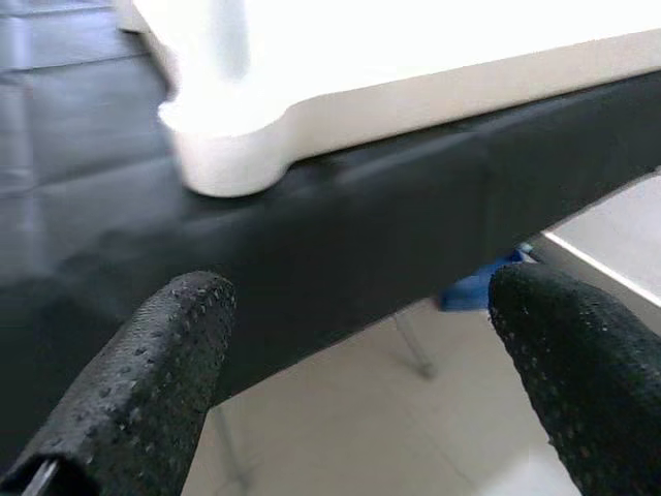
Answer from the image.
1. How far back from point <122, 333> is point <211, 280> along the optical axis? Reply in plain English.
Around 0.020 m deeper.
2. Depth reading at point <581, 79>? Reply in plain English.
Depth: 0.319 m.
3. Could you estimate how far point <307, 337> is from the camera? Reply in plain English.
Somewhere near 0.263 m.
4. Please identify which of point <325, 140> and point <414, 443> is nearest the camera. Reply in plain English.
The closer one is point <325, 140>.
